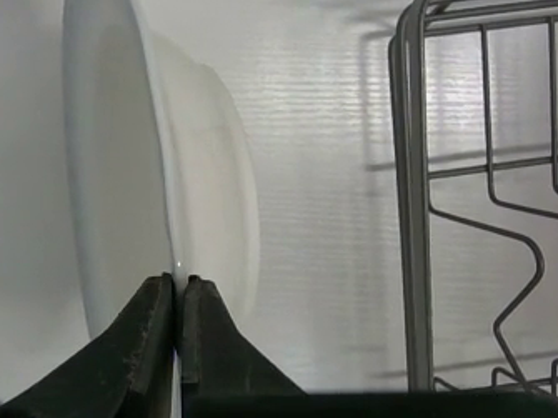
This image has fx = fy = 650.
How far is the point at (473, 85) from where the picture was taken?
0.315 m
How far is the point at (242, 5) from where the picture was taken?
0.292 m
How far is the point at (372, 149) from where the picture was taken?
0.315 m
